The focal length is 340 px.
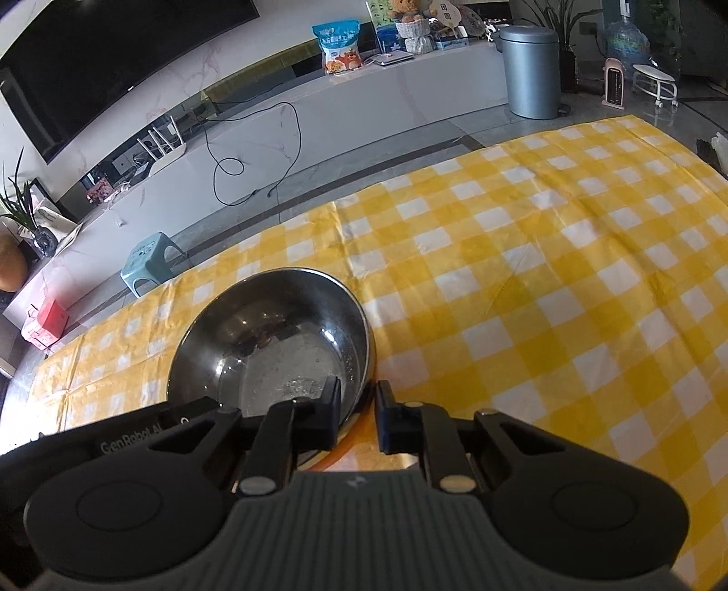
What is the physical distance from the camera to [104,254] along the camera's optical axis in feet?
4.110

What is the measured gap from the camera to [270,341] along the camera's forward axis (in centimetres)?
18.9

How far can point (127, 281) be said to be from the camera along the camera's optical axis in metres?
1.008

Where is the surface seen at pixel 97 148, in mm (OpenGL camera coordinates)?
(-1209, 730, -1101)

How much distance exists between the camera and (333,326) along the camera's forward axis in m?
0.175

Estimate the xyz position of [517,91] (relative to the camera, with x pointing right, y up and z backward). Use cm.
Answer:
(62.5, 84.9, -104.3)

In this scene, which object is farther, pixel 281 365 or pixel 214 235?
pixel 214 235

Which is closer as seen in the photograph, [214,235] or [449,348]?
[449,348]

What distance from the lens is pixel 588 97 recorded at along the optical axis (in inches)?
42.88

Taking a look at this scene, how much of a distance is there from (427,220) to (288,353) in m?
0.191

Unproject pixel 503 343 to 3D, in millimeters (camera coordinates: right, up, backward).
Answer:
(97, -25, -212)

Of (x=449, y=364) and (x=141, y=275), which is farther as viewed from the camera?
(x=141, y=275)

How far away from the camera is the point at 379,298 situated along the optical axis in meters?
0.266

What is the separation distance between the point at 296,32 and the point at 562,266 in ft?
4.592

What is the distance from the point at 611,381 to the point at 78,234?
1.788 metres

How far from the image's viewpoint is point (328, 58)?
112.0cm

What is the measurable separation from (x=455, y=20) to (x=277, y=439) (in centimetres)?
160.0

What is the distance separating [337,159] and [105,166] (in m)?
1.136

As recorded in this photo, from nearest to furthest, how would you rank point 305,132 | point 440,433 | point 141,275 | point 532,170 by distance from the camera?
point 440,433 → point 532,170 → point 141,275 → point 305,132

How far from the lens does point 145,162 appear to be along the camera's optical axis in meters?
1.205

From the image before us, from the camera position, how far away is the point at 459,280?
254 millimetres

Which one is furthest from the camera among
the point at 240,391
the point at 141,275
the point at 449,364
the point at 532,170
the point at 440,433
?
the point at 141,275

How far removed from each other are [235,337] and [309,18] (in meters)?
1.427
